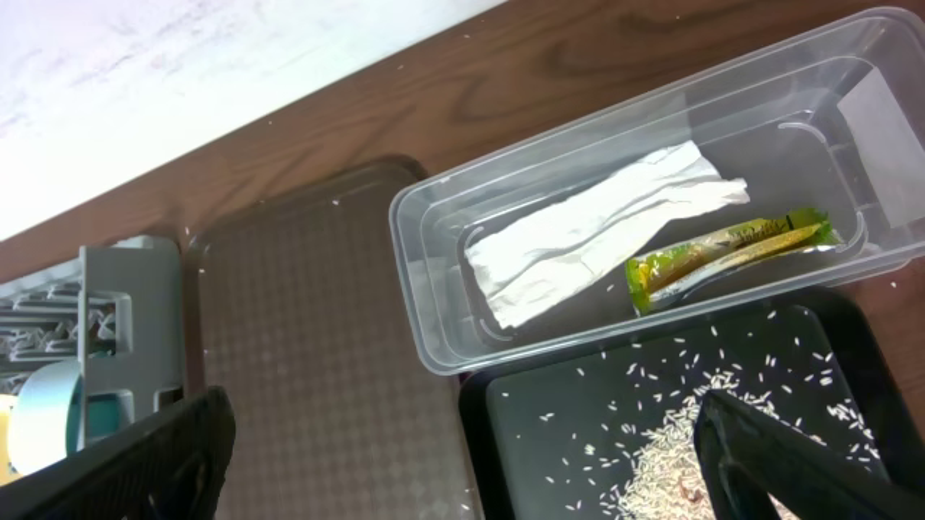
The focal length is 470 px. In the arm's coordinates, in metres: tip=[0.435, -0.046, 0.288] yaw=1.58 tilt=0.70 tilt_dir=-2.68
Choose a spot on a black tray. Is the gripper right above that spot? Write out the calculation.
Black tray: pixel (535, 387)
Spot straight below the gripper: (589, 369)
Error right in the picture ≈ -0.043 m
Error up in the picture ≈ -0.015 m
Picture right, in the arm's axes = (cos(yaw), sin(yaw)) = (cos(1.58), sin(1.58)) = (-0.009, 1.000)
Picture up, in the arm's axes = (-sin(yaw), cos(yaw)) = (-1.000, -0.009)
Move = error right × picture right + error up × picture up = -0.043 × (-0.009, 1.000) + (-0.015) × (-1.000, -0.009) = (0.015, -0.043) m
New position = tip + move = (0.435, -0.046) + (0.015, -0.043) = (0.450, -0.089) m
Distance to move = √(0.015² + (-0.043)²) = 0.046 m
Lined up (within 0.02 m)? 0.046 ≥ 0.02, so no
